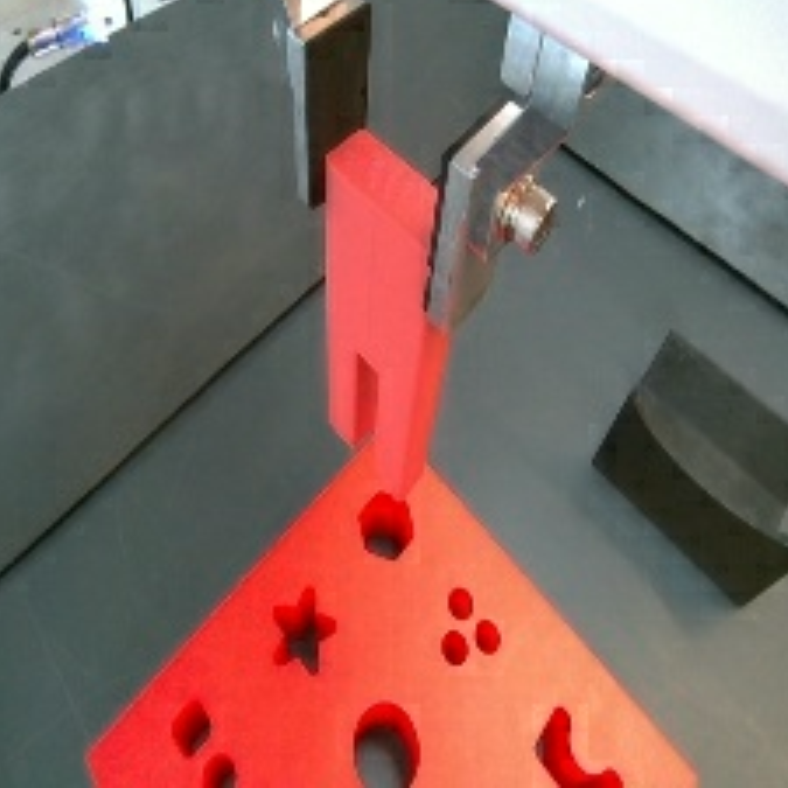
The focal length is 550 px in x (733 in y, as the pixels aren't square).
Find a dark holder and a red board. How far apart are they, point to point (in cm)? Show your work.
Dark holder: pixel (716, 499), depth ≈ 34.8 cm
Red board: pixel (443, 642), depth ≈ 31.7 cm
Offset across the image ≈ 18.9 cm
Depth offset = 34.8 − 31.7 = 3.1 cm
Straight-line distance = √(offset across the image² + depth offset²) = √(18.9² + 3.1²) = 19.2 cm
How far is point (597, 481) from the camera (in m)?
0.414
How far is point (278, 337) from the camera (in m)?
0.474
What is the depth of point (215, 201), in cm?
44.2
